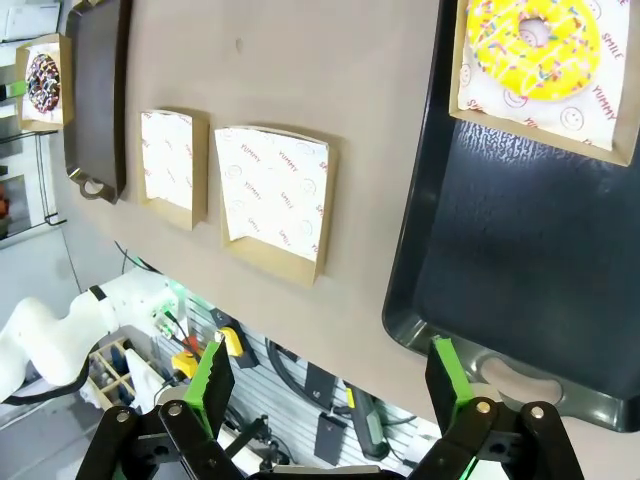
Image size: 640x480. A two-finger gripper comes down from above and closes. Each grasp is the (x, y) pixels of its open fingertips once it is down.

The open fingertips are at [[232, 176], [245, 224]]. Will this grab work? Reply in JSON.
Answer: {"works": false, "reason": "finger_hits_object"}

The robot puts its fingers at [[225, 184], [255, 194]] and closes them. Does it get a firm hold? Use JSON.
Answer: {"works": true}

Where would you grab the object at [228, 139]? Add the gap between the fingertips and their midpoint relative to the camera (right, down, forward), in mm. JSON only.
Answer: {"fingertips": [[319, 187], [344, 193]], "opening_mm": 27, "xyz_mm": [10, -55, 337]}

